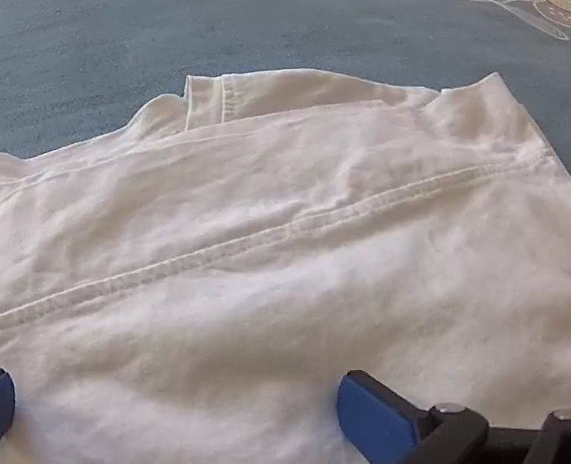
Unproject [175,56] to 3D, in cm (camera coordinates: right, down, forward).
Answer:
(-5.8, -9.7, 28.5)

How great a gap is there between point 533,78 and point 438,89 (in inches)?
3.77

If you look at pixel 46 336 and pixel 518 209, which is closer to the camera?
pixel 46 336

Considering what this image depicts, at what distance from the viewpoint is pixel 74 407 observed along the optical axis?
13.6 cm

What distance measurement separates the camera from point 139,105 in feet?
0.823

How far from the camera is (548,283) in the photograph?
191 mm

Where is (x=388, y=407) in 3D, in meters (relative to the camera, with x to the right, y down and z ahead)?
(0.025, 0.040, 0.121)

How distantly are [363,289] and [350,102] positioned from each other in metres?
0.118

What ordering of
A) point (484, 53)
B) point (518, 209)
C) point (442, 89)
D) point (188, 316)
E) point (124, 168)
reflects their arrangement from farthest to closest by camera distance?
1. point (484, 53)
2. point (442, 89)
3. point (518, 209)
4. point (124, 168)
5. point (188, 316)

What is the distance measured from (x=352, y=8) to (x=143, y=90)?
0.573ft

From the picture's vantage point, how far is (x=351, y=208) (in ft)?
0.665

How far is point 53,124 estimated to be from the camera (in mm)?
234

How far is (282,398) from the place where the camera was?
0.486 ft

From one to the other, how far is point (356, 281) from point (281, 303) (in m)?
0.027

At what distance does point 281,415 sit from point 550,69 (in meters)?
0.331

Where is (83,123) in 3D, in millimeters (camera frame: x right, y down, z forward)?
(-92, -51, 236)

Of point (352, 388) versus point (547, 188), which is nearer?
point (352, 388)

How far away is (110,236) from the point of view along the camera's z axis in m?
0.177

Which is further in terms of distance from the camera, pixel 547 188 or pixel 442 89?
pixel 442 89

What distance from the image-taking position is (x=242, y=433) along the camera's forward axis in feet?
0.459

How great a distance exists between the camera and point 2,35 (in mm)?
286

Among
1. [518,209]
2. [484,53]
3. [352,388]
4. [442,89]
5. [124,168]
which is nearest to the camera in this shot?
[352,388]

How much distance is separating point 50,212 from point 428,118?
0.595ft
